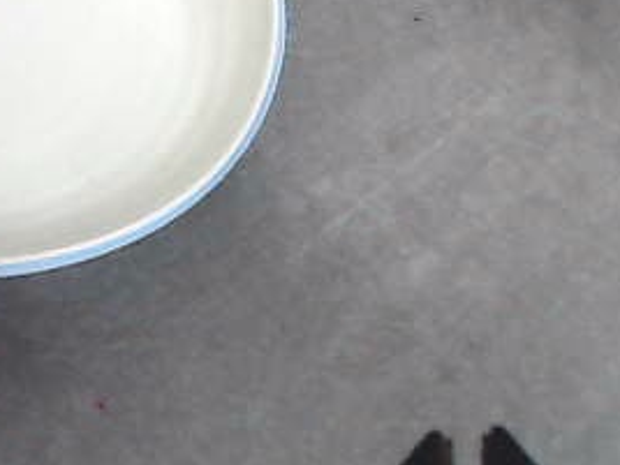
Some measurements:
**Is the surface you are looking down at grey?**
Yes, it's grey.

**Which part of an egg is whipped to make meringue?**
The egg white.

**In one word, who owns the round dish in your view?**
Unknown.

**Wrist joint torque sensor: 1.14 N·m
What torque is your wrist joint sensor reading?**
My wrist joint torque sensor reads 1.14 N·m.

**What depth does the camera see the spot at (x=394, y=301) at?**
37 centimeters, roughly.

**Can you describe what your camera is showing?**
Part of a round, off-white dish with a blue rim sits at the upper left on a grey surface, with two dark gripper tips at the bottom edge.

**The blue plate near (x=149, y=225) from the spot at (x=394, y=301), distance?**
roughly 11 centimeters

